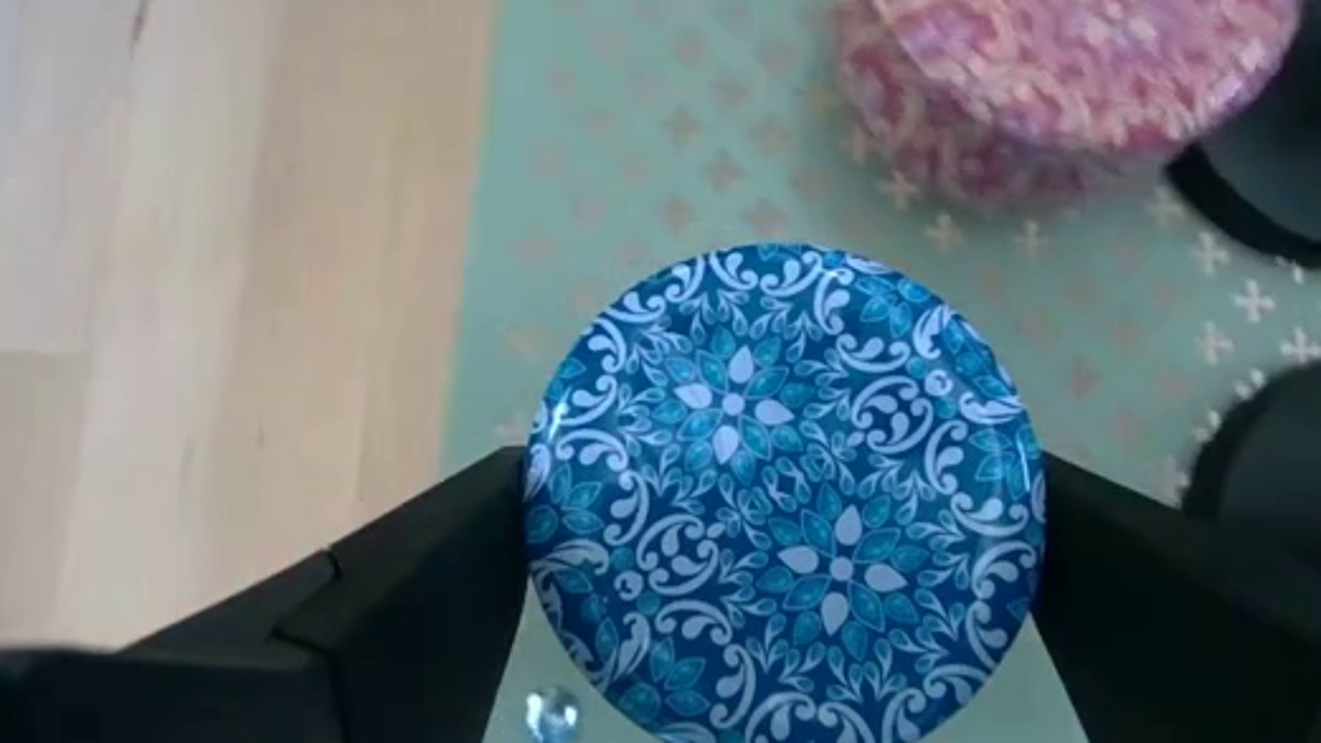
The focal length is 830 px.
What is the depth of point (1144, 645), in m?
0.077
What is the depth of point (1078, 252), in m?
0.142
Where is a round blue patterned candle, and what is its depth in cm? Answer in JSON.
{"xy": [789, 480], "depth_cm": 8.6}
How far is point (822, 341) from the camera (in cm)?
8.9
